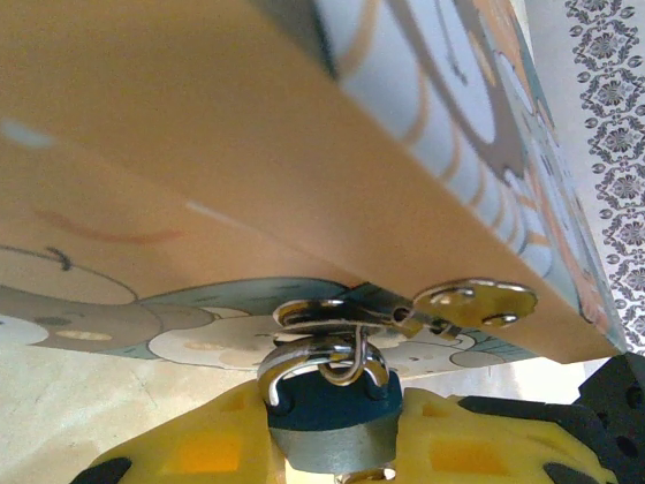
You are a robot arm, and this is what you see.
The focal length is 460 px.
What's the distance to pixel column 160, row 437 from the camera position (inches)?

2.8

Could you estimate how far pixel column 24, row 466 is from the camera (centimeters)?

8.9

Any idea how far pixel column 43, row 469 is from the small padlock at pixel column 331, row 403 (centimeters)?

6.2

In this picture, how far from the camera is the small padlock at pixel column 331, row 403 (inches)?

3.1

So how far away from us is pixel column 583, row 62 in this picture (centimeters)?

57.3

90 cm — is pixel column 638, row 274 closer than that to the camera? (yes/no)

yes

